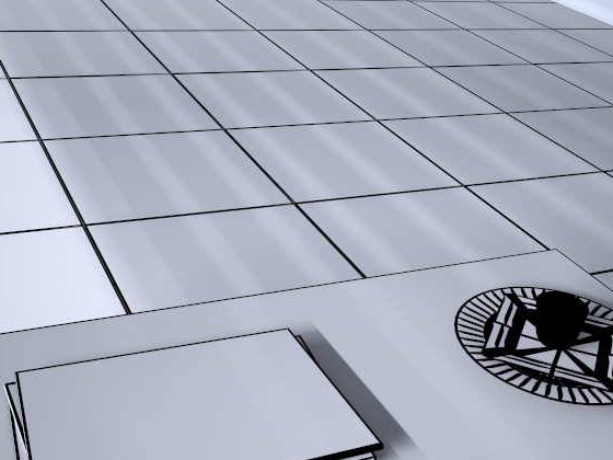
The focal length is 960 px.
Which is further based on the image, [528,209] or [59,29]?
[59,29]

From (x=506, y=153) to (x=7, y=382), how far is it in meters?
2.39

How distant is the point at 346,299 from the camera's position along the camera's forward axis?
5.35ft

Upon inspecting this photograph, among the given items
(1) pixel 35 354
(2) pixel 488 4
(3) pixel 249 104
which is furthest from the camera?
(2) pixel 488 4

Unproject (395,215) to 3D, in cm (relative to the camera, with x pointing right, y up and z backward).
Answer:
(26, 4, -287)

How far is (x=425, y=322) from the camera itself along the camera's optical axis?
159 centimetres

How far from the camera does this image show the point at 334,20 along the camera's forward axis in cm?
492

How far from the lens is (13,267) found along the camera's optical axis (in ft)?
7.86

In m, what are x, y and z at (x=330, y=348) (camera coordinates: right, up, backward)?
(0.04, -0.18, -1.50)

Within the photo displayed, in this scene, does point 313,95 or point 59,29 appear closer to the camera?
point 313,95

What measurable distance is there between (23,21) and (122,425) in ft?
11.0

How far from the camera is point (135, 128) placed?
3269 mm

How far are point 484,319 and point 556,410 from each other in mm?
214

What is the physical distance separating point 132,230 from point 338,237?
55 centimetres

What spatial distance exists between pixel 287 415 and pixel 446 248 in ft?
4.83

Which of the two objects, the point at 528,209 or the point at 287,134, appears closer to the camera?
the point at 528,209

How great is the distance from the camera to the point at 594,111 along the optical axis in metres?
4.00

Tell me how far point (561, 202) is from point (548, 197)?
0.14ft

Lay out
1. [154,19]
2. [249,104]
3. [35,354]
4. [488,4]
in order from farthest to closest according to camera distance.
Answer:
[488,4], [154,19], [249,104], [35,354]

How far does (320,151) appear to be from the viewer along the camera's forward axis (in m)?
3.26

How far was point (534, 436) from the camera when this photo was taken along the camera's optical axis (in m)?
1.35

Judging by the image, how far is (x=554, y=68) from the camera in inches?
179

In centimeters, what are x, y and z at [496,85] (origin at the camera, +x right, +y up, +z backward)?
(84, 63, -418)
